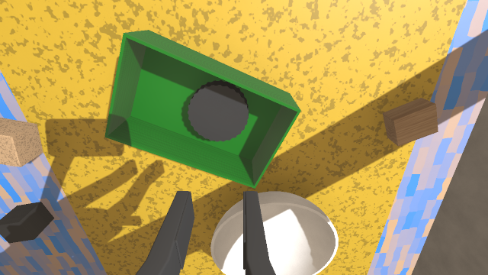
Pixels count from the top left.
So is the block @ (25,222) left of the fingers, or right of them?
left
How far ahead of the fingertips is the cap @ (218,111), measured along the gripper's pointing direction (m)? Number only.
0.116
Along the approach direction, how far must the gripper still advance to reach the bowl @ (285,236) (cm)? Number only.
12.4
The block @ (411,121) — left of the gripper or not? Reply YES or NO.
NO
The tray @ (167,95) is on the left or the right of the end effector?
left
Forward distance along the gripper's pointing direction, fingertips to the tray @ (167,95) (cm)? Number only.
13.1
